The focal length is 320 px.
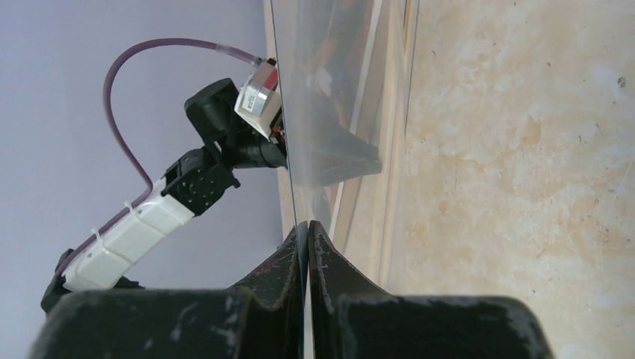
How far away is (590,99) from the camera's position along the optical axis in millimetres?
198

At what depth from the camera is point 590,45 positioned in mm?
195

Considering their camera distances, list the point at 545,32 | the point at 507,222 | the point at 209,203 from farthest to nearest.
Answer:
the point at 209,203, the point at 507,222, the point at 545,32

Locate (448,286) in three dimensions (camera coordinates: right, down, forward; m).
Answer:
(0.133, 0.107, 0.327)

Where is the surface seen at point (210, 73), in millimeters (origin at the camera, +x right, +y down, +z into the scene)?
(-276, -277, 827)

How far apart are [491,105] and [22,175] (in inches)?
35.28

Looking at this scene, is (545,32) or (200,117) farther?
(200,117)

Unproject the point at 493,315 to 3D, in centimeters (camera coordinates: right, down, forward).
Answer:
(1.7, 1.3, 3.2)

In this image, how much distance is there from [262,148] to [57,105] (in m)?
0.618

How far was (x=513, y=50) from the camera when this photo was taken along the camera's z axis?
238 mm

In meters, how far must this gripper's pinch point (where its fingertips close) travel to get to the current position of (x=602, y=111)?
0.191

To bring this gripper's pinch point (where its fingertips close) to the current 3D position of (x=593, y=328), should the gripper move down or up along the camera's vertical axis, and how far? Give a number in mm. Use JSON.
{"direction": "down", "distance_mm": 76}

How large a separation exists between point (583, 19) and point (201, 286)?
90.1cm

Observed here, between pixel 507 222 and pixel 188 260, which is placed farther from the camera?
pixel 188 260

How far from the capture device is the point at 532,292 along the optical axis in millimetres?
246

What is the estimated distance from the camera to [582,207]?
0.207 m

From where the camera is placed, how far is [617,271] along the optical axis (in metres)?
0.194

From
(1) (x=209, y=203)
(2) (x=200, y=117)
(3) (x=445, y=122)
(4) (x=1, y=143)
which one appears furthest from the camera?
(4) (x=1, y=143)

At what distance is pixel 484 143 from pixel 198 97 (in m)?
0.309

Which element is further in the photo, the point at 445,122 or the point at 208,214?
the point at 208,214

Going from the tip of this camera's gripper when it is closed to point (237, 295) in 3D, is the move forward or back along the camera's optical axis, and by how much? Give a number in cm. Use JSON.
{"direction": "back", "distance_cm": 11.6}

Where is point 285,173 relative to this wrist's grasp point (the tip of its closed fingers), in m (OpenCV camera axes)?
(-0.075, -0.040, 0.646)

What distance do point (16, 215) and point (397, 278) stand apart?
0.810 m

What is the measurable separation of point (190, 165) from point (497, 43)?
13.77 inches

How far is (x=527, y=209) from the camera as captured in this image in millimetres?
242

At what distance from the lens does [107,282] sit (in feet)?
1.388

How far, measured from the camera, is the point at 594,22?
0.191 meters
